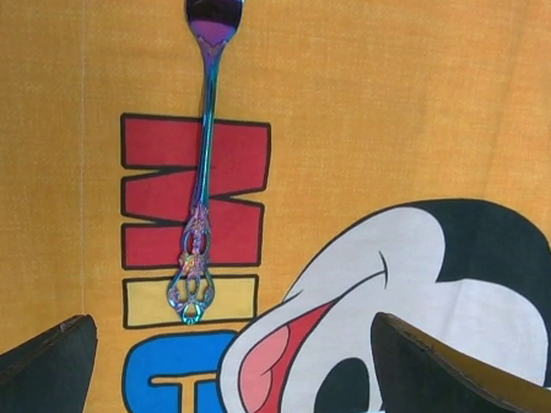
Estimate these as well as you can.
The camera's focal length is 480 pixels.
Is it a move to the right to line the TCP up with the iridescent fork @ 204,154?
No.

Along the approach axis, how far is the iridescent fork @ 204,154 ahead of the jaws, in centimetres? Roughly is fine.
11

